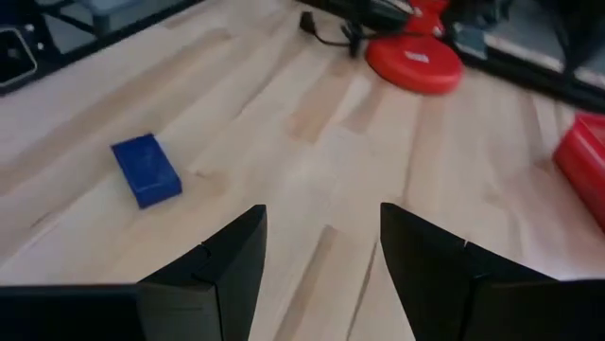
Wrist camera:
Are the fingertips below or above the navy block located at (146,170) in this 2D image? below
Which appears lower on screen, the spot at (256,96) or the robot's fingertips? the robot's fingertips
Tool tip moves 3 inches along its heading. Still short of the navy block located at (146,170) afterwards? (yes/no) yes
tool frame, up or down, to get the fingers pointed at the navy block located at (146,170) down
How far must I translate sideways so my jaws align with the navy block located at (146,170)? left 0.132 metres
